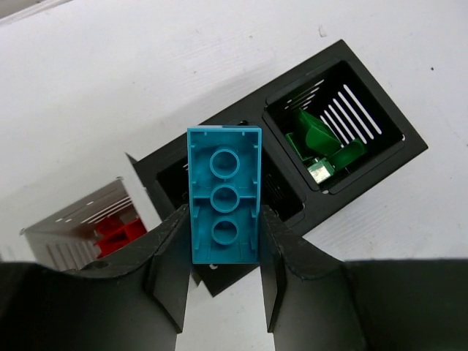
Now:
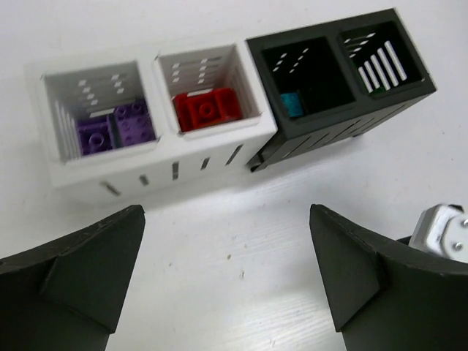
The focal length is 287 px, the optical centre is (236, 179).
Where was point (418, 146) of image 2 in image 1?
[433, 174]
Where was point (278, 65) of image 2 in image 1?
hidden
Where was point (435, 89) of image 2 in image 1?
[425, 147]
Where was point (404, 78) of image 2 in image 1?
[378, 132]
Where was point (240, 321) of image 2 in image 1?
out of view
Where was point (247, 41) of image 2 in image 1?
[135, 168]
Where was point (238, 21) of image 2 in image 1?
[168, 80]
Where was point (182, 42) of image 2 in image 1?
[48, 199]
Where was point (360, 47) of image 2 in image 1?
[312, 95]
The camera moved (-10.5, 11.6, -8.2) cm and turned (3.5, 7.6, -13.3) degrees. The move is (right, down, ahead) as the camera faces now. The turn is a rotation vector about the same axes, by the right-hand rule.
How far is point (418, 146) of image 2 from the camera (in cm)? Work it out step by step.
In image 1: (433, 174)
Lens distortion: small
Without the rotation = (433, 174) rotated by (-3.5, -7.6, 13.3) degrees = (377, 229)
Parallax in y = 229 - 146 = 83 px
Pixels from centre = 229 - 179 = 50 px
Depth = (focal length * move down - pixels from centre * move ahead) / parallax = (287 * 11.6 - 50 * (-8.2)) / 83 = (3329.2 - (-410)) / 83 = 3739.2 / 83 = 45.1 cm
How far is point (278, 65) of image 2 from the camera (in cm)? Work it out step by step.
In image 1: hidden, so can't triangulate
Estimated depth: about 31.0 cm
